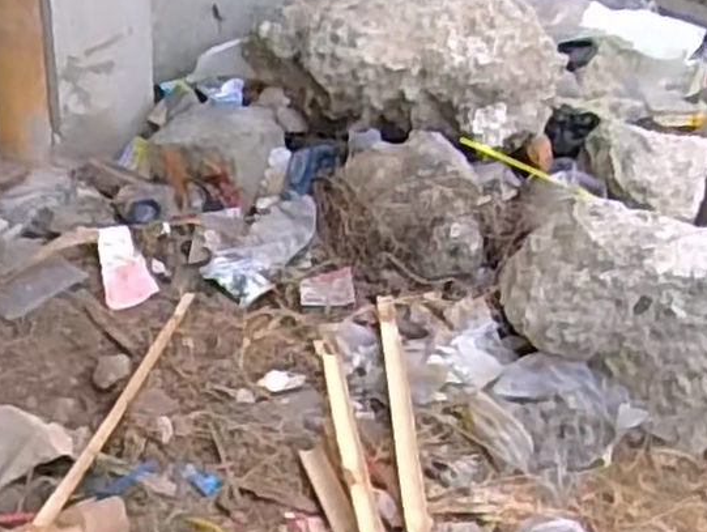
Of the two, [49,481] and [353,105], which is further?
[353,105]

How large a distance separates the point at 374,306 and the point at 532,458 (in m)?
0.29

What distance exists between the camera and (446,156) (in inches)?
53.38

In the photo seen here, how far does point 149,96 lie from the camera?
1522mm

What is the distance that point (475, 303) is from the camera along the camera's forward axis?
128.9 centimetres

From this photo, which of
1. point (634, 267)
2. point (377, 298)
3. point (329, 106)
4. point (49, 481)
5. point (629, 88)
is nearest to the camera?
point (49, 481)

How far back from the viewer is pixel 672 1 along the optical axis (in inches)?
82.57

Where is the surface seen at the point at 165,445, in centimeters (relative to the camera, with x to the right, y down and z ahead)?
(-20.6, 19.6, 104.0)

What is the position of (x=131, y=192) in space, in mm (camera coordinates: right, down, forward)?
(-326, -108, 1400)

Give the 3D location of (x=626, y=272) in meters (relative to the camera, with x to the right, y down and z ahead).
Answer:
(0.311, 0.008, 1.112)

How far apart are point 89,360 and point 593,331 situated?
605 mm

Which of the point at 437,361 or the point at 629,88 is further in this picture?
the point at 629,88

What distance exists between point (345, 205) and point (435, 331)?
9.22 inches

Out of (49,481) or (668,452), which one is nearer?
(49,481)

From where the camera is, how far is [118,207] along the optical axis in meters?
1.39

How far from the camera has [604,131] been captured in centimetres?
145.2

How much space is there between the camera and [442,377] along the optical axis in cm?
118.0

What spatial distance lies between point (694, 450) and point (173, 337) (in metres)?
0.65

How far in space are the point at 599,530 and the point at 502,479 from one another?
115 mm

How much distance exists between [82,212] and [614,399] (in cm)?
77.4

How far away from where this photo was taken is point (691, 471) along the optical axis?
3.693 ft

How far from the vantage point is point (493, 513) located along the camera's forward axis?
104.6 centimetres

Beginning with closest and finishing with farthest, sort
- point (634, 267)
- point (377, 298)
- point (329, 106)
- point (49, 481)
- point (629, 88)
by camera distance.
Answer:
point (49, 481) → point (634, 267) → point (377, 298) → point (329, 106) → point (629, 88)
